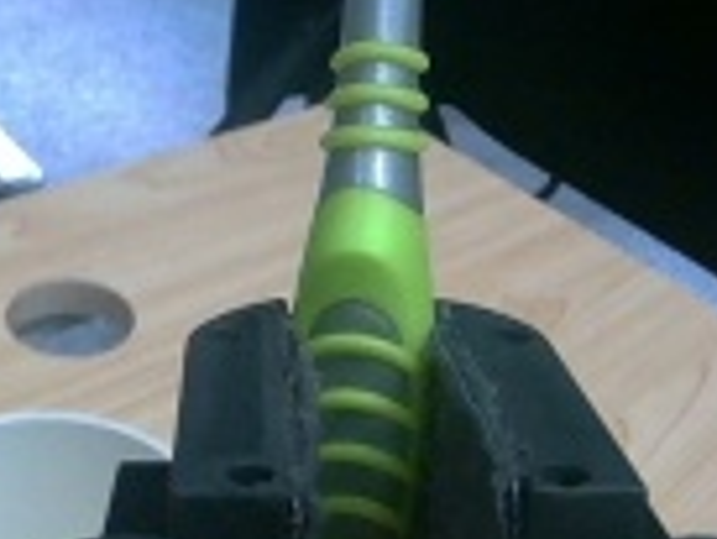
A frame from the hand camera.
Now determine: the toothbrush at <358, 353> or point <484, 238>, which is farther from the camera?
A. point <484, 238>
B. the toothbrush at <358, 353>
A.
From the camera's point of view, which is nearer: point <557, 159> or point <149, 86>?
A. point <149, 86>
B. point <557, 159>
B.
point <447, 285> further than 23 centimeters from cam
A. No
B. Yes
B.
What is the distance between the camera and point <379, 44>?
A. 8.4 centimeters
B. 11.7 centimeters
B.
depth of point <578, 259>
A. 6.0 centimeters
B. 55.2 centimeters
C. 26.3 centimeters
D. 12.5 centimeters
B.
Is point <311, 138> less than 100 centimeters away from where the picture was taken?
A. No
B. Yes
B.
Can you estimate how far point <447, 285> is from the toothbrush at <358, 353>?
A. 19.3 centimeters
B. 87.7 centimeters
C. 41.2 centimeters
C.
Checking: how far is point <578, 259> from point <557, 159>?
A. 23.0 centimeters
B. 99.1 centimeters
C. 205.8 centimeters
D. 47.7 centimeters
B.
